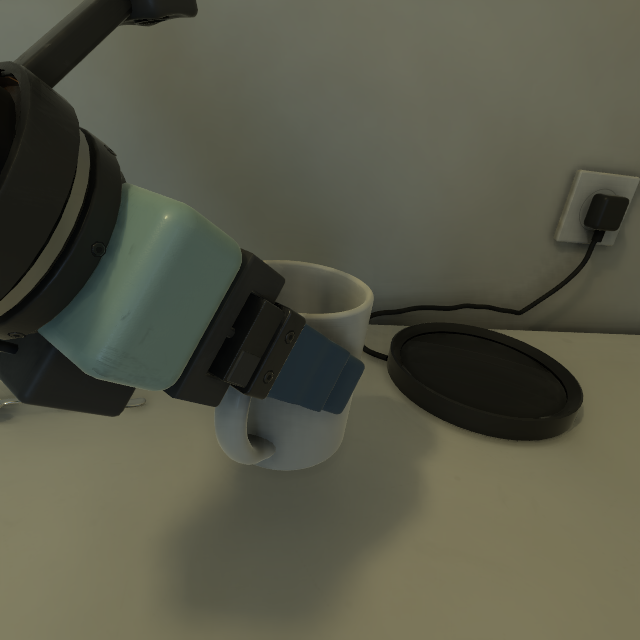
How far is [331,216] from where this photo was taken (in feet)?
1.603

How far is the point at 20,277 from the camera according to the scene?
0.101 metres

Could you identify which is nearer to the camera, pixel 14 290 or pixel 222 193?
pixel 14 290

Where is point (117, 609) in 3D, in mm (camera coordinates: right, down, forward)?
(-95, 136, 207)

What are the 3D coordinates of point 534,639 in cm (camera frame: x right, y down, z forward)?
(10.6, 15.8, 21.9)

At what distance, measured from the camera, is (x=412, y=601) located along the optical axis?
0.750 feet

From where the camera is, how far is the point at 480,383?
1.339 ft

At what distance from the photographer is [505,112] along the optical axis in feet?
1.546

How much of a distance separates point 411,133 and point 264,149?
155mm

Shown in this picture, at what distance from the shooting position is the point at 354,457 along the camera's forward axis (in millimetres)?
321

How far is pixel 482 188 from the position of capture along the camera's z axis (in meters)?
0.504

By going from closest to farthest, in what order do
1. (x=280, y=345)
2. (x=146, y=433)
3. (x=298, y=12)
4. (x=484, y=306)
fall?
(x=280, y=345), (x=146, y=433), (x=298, y=12), (x=484, y=306)

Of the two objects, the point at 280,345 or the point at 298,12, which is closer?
the point at 280,345

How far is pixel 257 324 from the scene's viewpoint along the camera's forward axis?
136 millimetres

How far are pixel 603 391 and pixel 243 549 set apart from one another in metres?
0.401

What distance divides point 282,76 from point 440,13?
0.162 m

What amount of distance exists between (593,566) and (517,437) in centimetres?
10.9

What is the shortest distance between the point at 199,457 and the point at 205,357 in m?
0.197

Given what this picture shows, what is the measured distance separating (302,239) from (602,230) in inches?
13.98

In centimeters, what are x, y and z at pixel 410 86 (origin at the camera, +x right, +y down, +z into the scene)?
(9.1, -23.5, 44.4)

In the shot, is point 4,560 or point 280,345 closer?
point 280,345

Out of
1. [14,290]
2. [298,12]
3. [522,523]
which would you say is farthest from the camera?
[298,12]

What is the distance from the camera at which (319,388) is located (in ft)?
0.588
